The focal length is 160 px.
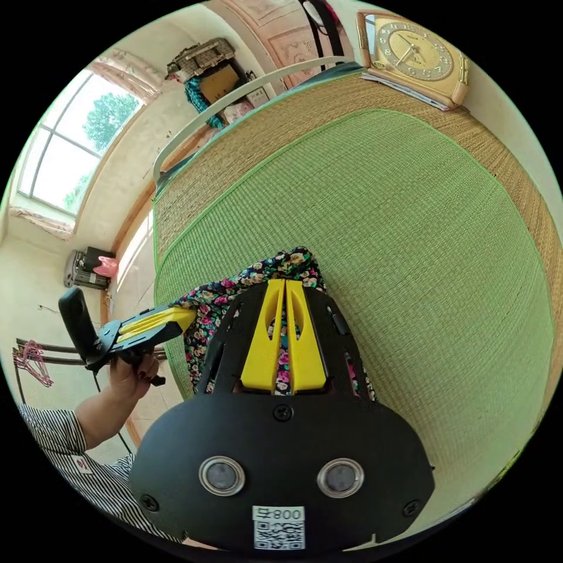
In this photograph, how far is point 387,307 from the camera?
0.177 metres

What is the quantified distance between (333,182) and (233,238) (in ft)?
0.618

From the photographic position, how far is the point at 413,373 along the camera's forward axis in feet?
0.494

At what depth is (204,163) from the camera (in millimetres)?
367

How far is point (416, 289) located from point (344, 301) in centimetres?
9.5

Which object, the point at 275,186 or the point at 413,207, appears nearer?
the point at 413,207

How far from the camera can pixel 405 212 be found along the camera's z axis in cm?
17.9

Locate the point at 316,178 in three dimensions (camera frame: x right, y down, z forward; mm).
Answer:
(53, -178, 235)

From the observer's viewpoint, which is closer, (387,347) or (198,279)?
(387,347)

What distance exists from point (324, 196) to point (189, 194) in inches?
13.89

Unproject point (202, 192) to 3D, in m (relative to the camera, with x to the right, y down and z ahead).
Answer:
(-0.199, -0.228, 0.333)

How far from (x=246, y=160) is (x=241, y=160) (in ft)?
0.065

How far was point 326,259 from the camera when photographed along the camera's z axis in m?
0.212

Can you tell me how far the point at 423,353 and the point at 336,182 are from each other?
0.273 m

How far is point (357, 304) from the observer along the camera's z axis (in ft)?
0.624

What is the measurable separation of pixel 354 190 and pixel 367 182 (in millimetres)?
28

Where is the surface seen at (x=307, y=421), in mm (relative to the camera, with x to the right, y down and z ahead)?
(7, 44, 42)

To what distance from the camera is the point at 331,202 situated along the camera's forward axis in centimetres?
22.0

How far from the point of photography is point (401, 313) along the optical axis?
0.555 feet

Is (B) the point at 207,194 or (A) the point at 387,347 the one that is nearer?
(A) the point at 387,347

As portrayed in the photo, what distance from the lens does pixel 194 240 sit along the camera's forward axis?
0.299 meters
